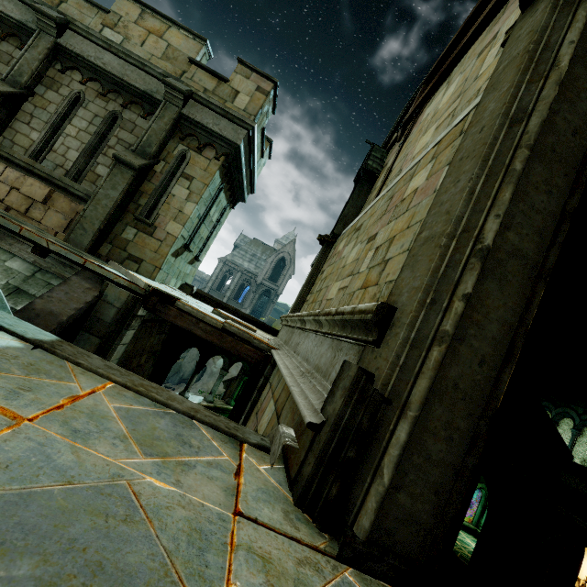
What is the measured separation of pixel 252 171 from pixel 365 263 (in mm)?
7181

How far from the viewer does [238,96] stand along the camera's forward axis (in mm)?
8086

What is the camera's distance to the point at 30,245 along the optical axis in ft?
18.7

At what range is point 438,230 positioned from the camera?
1.99 m

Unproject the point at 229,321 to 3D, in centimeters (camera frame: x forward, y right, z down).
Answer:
(646, -140, 62)

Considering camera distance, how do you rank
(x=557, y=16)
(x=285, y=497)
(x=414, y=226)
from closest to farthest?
(x=285, y=497), (x=557, y=16), (x=414, y=226)

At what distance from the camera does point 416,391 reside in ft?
5.23

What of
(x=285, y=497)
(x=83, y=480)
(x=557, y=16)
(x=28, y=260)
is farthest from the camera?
(x=28, y=260)

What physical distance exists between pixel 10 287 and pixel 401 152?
952cm

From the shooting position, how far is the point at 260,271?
49.6 metres

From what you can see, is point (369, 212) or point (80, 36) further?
point (80, 36)

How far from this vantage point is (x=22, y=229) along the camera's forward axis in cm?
555

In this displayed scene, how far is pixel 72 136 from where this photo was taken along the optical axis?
25.0ft

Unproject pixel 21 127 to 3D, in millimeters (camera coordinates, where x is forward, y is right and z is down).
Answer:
(7477, -6928, -4217)

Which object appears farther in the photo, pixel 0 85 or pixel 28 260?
pixel 0 85

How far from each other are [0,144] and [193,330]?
6.90m

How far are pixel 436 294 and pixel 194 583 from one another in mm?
1737

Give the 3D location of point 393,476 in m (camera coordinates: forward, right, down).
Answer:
(1.52, 0.52, 0.95)

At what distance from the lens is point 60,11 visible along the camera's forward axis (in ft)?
24.5

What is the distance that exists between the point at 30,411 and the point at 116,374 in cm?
76

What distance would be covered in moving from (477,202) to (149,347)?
9.80 meters

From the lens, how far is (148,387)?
87.0 inches

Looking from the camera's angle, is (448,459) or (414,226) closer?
(448,459)
